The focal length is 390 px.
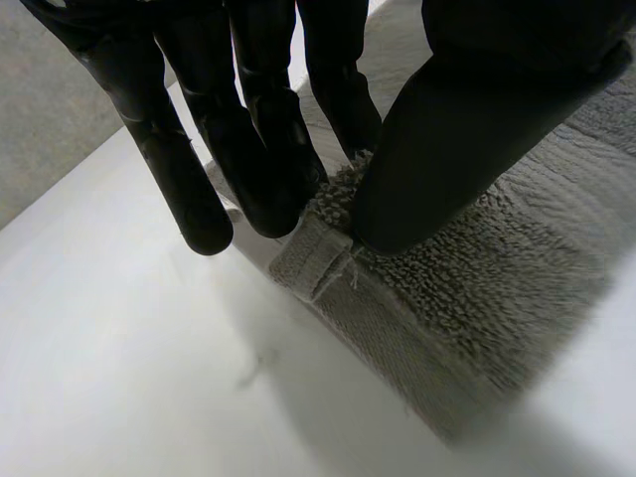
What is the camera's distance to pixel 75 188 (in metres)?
0.52

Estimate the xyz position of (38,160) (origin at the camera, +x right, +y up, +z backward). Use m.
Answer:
(-0.420, 0.122, -0.578)

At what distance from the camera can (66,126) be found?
0.58m

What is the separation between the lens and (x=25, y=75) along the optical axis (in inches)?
20.96

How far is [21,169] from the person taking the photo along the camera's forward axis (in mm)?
571

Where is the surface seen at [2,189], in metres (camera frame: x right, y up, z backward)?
(-0.465, 0.077, -0.568)

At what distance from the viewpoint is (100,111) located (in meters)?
0.60

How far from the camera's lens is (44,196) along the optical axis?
586 millimetres

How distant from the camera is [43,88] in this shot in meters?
0.55

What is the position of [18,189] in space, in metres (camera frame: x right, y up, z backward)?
(-0.450, 0.079, -0.578)

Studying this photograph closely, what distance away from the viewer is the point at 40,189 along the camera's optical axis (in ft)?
1.95

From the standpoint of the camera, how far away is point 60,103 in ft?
1.85

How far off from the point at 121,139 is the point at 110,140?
0.05 metres
